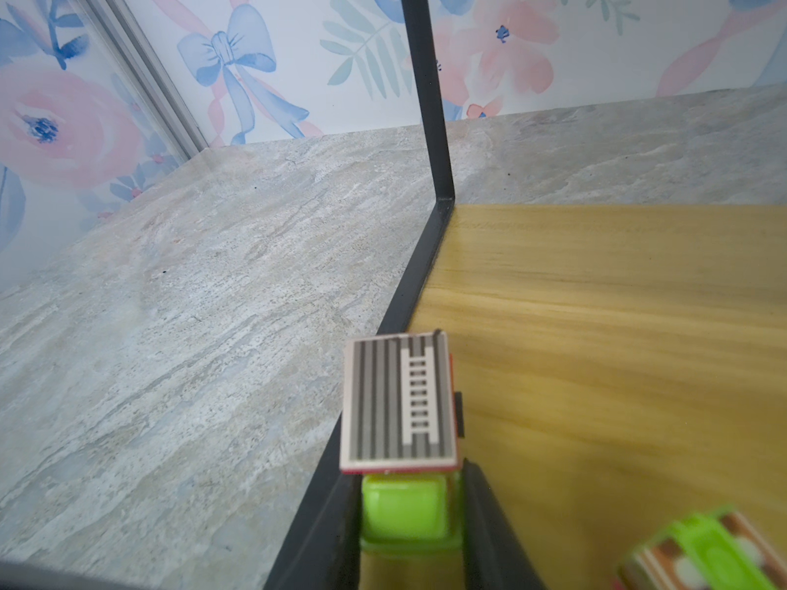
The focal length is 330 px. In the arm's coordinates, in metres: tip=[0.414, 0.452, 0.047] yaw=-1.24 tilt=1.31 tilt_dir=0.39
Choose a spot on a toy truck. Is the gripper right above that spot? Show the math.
Toy truck: at (399, 403)
Going straight down, the gripper lands at: (407, 483)
Error right in the image ≈ 0.005 m (measured in the arm's xy plane; from this camera angle, the point appears left of the landing spot)
Error up in the image ≈ 0.005 m
Image right, in the arm's axes = (cos(yaw), sin(yaw)) = (cos(-1.24), sin(-1.24)) = (0.325, -0.946)
Image up, in the arm's axes = (-sin(yaw), cos(yaw)) = (0.946, 0.325)
Move = error right × image right + error up × image up = 0.005 × (0.325, -0.946) + 0.005 × (0.946, 0.325) = (0.006, -0.003) m
Goal = tip + move = (0.414, 0.452) + (0.006, -0.003) = (0.420, 0.449) m
Distance to move = √(0.006² + (-0.003)²) = 0.007 m
Lined up (within 0.02 m)? 0.007 < 0.02, so yes
